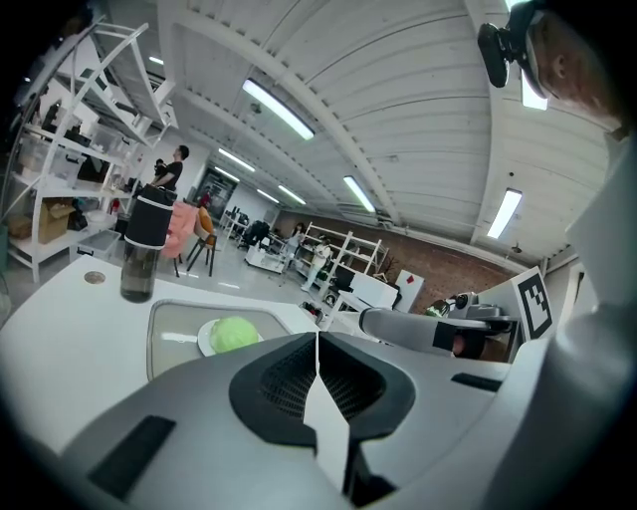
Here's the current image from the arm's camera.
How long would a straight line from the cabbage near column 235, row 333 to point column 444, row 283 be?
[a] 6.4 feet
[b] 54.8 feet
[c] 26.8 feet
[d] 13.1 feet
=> d
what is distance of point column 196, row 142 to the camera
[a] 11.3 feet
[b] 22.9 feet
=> a
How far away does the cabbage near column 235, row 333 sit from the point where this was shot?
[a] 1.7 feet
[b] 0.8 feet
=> b
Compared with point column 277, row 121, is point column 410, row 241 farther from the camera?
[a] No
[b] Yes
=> b
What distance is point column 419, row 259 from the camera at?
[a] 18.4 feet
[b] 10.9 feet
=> b
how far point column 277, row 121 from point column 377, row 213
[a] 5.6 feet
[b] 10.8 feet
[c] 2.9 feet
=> b
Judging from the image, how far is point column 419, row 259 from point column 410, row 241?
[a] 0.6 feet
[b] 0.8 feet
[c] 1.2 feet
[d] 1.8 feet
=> d
